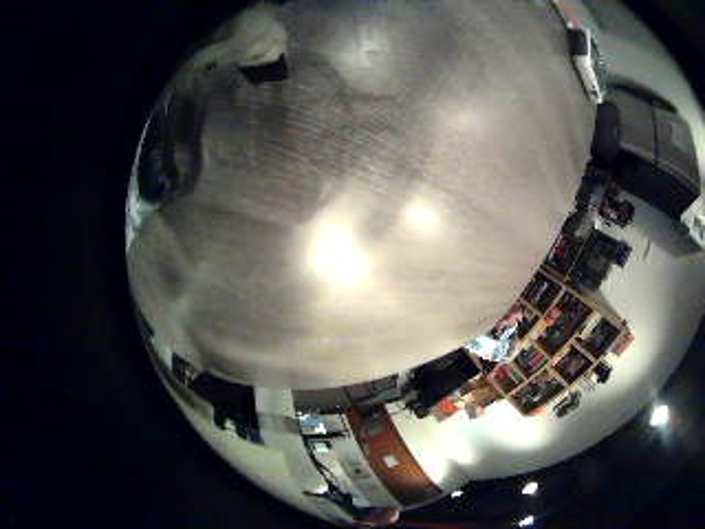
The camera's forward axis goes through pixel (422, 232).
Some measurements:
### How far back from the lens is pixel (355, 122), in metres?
approx. 0.082 m

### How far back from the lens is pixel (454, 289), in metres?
approx. 0.209 m

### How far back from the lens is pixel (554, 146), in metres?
approx. 0.191 m

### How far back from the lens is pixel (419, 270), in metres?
approx. 0.161 m

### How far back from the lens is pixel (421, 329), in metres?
approx. 0.219 m

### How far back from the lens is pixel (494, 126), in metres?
approx. 0.129 m

